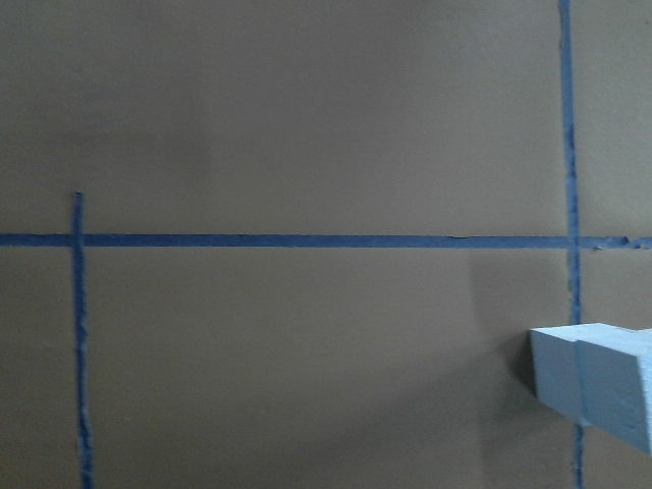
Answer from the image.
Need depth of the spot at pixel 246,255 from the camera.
37.6 centimeters
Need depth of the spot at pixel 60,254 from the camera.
36.6 centimeters
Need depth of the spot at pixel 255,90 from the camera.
37.5 centimeters
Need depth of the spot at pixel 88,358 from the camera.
36.8 centimeters
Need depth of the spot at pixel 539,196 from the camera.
39.2 centimeters
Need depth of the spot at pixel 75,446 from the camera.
36.7 centimeters
